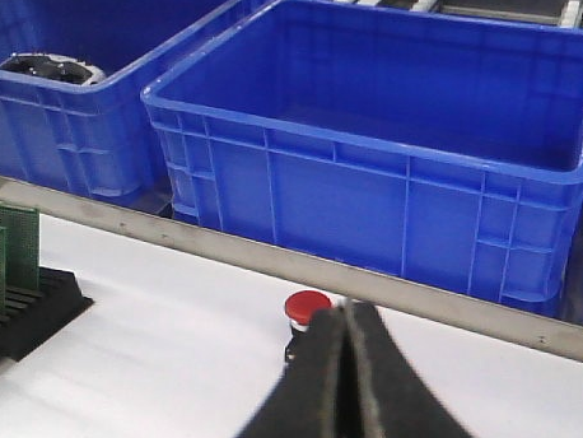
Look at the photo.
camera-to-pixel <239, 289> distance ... 64.7 centimetres.
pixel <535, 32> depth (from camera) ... 70.8 centimetres.
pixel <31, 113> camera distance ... 70.0 centimetres.
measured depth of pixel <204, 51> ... 70.2 centimetres.
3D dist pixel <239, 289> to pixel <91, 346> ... 14.8 centimetres.
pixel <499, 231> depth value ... 52.8 centimetres.
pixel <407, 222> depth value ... 56.5 centimetres.
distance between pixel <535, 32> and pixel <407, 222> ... 31.8 centimetres.
